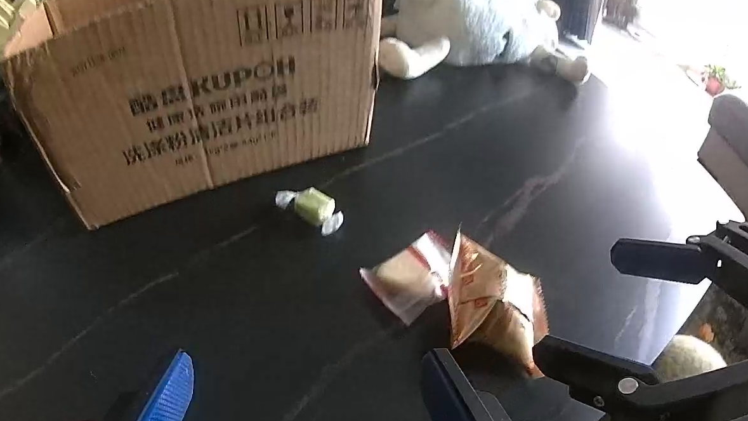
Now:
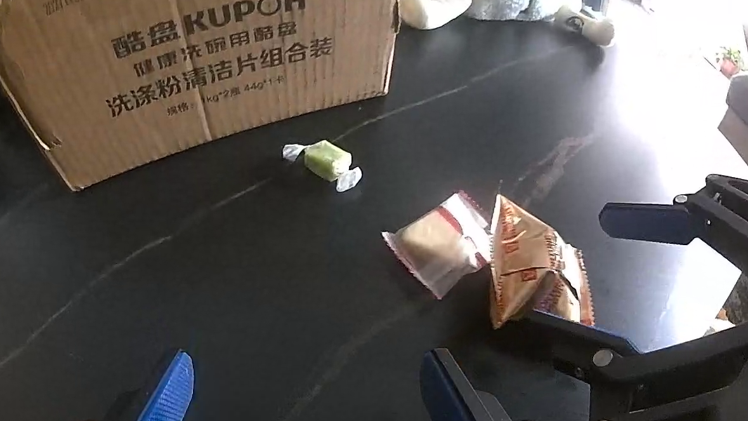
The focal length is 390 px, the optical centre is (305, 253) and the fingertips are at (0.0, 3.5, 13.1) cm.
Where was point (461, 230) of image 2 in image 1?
[429, 266]
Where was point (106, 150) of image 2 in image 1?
[120, 194]
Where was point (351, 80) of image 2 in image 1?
[335, 134]
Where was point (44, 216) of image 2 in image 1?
[60, 250]
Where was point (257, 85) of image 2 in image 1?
[253, 140]
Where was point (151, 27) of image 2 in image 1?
[163, 90]
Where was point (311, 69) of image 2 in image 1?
[300, 125]
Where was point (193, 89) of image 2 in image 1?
[197, 143]
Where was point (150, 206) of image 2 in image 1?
[160, 245]
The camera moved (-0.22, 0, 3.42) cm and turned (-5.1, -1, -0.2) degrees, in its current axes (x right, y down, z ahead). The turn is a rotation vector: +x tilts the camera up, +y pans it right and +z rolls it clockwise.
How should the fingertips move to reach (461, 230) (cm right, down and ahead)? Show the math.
Same point in image 1: (429, 266)
Lens distortion: too large to triangulate
Depth ≈ 18.7 cm
Right of the camera ≈ 7.9 cm
Down from the camera ≈ -1.1 cm
From the fingertips = (right, down, depth) - fingertips = (7.9, -1.1, 18.7) - (0.0, 3.5, 13.1) = (7.9, -4.6, 5.6) cm
Between the fingers? no
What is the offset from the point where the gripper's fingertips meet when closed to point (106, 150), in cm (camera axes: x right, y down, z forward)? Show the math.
Same point in image 1: (120, 194)
Lens distortion: too large to triangulate
Depth ≈ 21.0 cm
Right of the camera ≈ -12.2 cm
Down from the camera ≈ -6.3 cm
From the fingertips = (right, down, depth) - fingertips = (-12.2, -6.3, 21.0) - (0.0, 3.5, 13.1) = (-12.2, -9.8, 7.9) cm
Between the fingers? no
